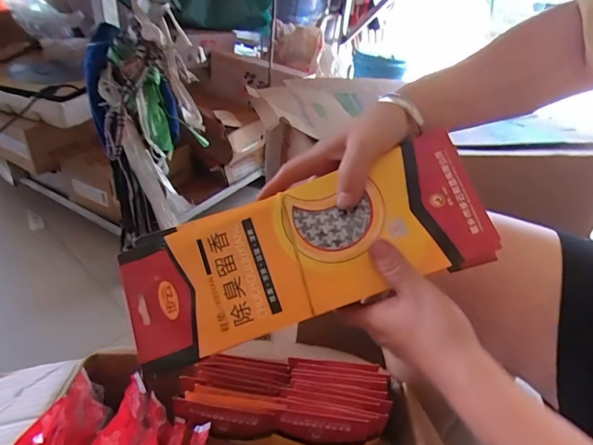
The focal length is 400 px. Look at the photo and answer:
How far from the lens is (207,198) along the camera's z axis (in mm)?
1087

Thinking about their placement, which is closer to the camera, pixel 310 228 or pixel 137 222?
pixel 310 228

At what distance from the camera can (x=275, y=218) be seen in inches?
13.25

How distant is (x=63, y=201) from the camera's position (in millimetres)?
1053

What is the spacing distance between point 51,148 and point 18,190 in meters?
0.254

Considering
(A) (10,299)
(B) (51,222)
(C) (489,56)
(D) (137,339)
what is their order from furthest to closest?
(B) (51,222)
(A) (10,299)
(C) (489,56)
(D) (137,339)

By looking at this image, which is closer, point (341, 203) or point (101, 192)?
point (341, 203)

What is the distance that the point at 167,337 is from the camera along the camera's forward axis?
0.326 meters

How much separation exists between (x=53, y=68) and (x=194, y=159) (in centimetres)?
44.5

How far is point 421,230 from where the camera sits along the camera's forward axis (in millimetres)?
317

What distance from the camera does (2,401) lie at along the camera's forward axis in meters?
0.436

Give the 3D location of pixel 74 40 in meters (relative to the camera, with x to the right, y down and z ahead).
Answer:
(-0.656, -0.537, 1.185)

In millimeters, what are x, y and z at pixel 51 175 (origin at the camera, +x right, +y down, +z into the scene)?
(-610, -117, 1000)

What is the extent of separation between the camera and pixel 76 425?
14.56 inches

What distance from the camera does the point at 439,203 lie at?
32.1cm

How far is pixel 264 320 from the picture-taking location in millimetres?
323

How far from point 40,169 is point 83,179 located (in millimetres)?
111

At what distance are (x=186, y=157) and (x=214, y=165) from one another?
8.9 centimetres

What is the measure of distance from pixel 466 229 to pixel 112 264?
91.9 centimetres

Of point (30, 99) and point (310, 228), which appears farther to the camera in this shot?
point (30, 99)

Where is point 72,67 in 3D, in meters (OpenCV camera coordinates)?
(-0.614, -0.425, 1.101)

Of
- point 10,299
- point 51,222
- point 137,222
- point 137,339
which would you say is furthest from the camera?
point 51,222

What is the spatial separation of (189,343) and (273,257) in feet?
0.319
